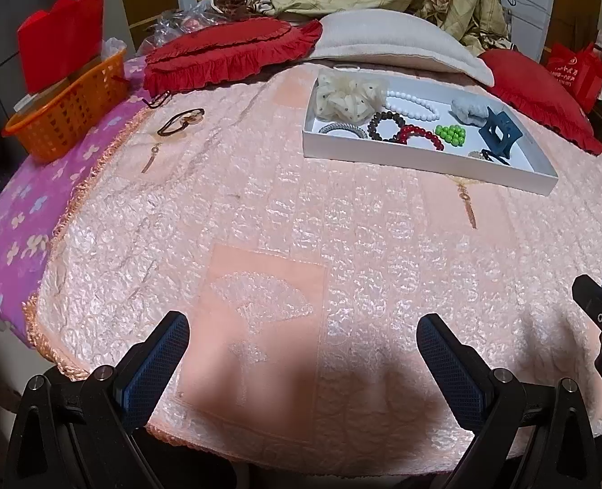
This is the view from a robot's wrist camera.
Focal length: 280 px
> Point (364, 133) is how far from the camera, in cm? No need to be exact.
30 centimetres, roughly.
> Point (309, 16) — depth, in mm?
Roughly 687 millimetres.
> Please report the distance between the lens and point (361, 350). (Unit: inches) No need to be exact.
About 7 inches from the camera.
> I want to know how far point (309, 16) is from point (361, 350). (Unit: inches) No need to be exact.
Looks like 38 inches.
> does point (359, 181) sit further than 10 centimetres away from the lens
Yes
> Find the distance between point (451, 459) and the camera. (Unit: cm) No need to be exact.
Somewhere near 12 centimetres.
